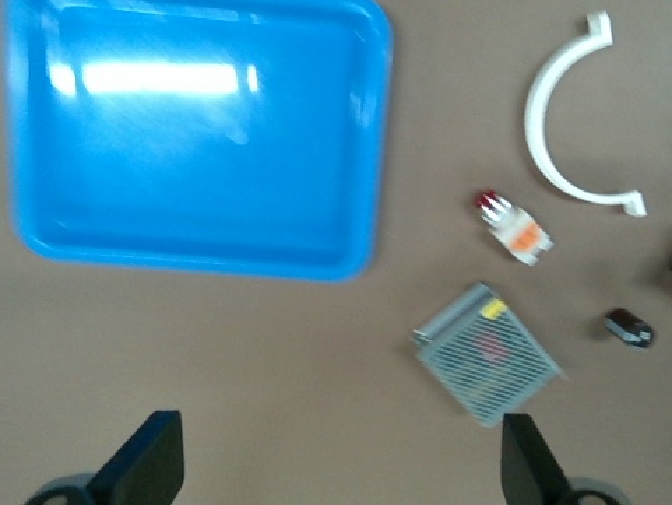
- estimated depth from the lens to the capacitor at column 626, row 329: 524 mm
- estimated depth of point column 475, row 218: 544 mm
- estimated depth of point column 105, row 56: 512 mm
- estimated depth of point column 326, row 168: 533 mm
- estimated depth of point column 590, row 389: 587 mm
